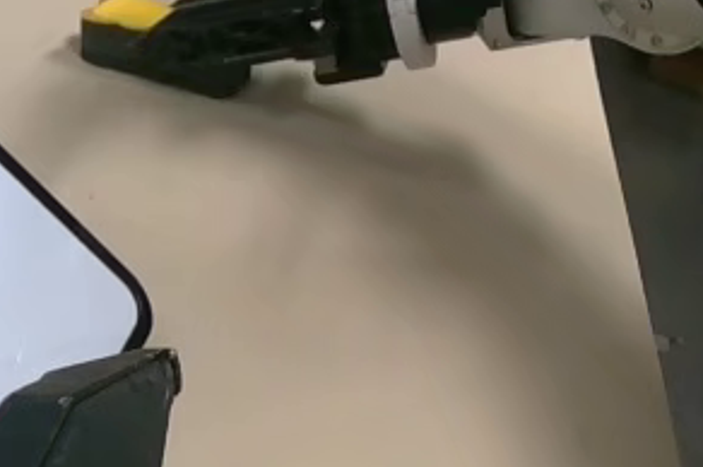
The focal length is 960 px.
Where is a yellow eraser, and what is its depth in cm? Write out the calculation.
Pixel: (123, 8)
Opposite edges: (96, 5), (165, 17)
Span in pixels = √((165 - 96)² + (17 - 5)²) = 70 px
True span ≈ 3.0 cm
Depth = focal length × true span / span in pixels = 960 × 3.0 / 70 = 41.1 cm
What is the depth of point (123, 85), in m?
0.399
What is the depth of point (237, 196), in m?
0.346
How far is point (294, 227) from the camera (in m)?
0.338
